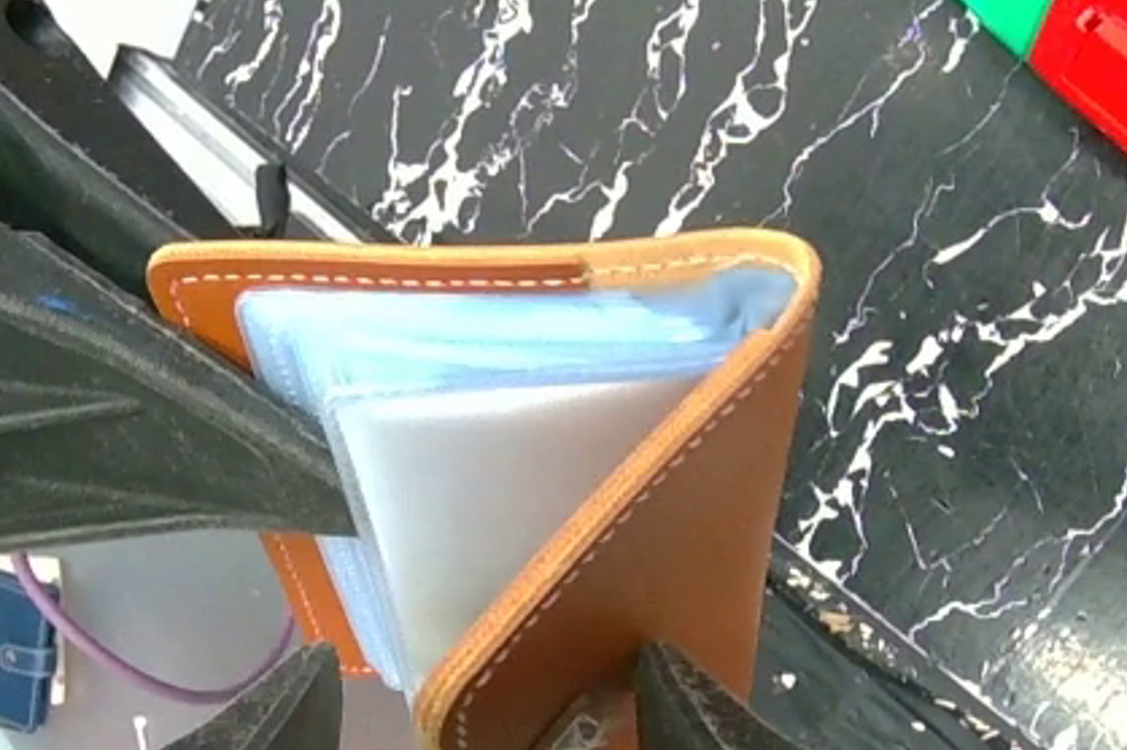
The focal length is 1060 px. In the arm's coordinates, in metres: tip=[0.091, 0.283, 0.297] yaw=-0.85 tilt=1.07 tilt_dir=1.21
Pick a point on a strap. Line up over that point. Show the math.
Strap: pixel (570, 740)
Going straight down, the gripper lands at: (1021, 600)
Gap right in the picture: about 0.012 m (measured in the arm's xy plane; from this camera angle, the point appears left of the landing spot)
Gap up in the picture: about -0.009 m
Picture right, in the arm's axes = (cos(yaw), sin(yaw)) = (cos(-0.85), sin(-0.85)) = (0.660, -0.751)
Picture up, in the arm's axes = (-sin(yaw), cos(yaw)) = (0.751, 0.660)
Move = gap right * picture right + gap up * picture up = 0.012 * (0.660, -0.751) + (-0.009) * (0.751, 0.660) = (0.001, -0.015) m
Goal = tip + move = (0.091, 0.283) + (0.001, -0.015) = (0.092, 0.268) m
Distance to move = sqrt(0.001^2 + (-0.015)^2) = 0.015 m
Lined up to begin with (within 0.02 m)? 0.015 < 0.02, so yes
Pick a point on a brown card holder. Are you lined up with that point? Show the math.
Brown card holder: pixel (524, 713)
Going straight down, the gripper lands at: (1021, 600)
Gap right in the picture: about 0.015 m (measured in the arm's xy plane; from this camera angle, the point appears left of the landing spot)
Gap up in the picture: about -0.004 m
Picture right, in the arm's axes = (cos(yaw), sin(yaw)) = (cos(-0.85), sin(-0.85)) = (0.660, -0.751)
Picture up, in the arm's axes = (-sin(yaw), cos(yaw)) = (0.751, 0.660)
Move = gap right * picture right + gap up * picture up = 0.015 * (0.660, -0.751) + (-0.004) * (0.751, 0.660) = (0.007, -0.014) m
Goal = tip + move = (0.091, 0.283) + (0.007, -0.014) = (0.098, 0.269) m
Distance to move = sqrt(0.007^2 + (-0.014)^2) = 0.016 m
Lined up (within 0.02 m)? 0.016 < 0.02, so yes
